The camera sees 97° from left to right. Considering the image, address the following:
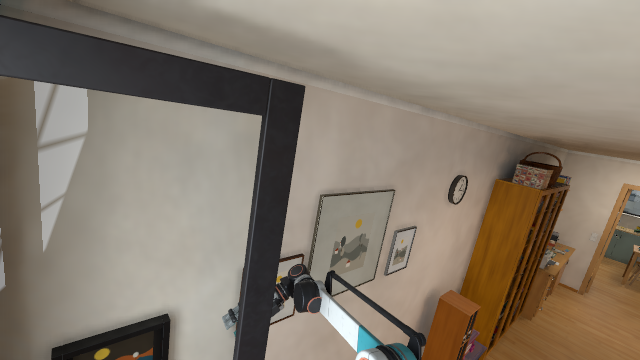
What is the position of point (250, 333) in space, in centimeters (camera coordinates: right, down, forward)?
(-17.0, 37.6, 69.2)

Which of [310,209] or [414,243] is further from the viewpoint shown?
[414,243]

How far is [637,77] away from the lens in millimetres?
490

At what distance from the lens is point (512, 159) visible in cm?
316.0

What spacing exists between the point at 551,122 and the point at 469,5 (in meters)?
1.408

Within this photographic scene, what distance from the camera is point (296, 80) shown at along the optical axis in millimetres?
1081

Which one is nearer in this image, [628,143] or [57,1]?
[57,1]

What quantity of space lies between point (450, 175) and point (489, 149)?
2.343ft

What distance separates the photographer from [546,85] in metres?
0.658

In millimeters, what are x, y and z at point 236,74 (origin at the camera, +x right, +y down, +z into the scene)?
(-152, -192, 513)

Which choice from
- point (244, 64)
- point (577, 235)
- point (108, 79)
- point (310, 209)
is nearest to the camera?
point (108, 79)

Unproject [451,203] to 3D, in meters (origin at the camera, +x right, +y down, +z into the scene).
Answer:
(1.095, 0.196, 2.351)

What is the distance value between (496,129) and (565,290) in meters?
4.645

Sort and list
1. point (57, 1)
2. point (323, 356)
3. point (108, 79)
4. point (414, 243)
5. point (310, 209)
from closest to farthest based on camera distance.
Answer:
1. point (108, 79)
2. point (57, 1)
3. point (310, 209)
4. point (323, 356)
5. point (414, 243)

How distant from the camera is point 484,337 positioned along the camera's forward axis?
3.028m

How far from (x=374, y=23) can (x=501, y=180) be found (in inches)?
118.52

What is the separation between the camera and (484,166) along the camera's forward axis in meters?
2.651

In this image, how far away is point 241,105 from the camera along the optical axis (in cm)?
53.3

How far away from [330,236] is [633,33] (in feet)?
4.103

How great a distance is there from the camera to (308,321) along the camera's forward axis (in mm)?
1553

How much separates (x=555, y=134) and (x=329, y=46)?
223.8 centimetres

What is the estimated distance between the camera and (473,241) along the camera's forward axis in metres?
3.066
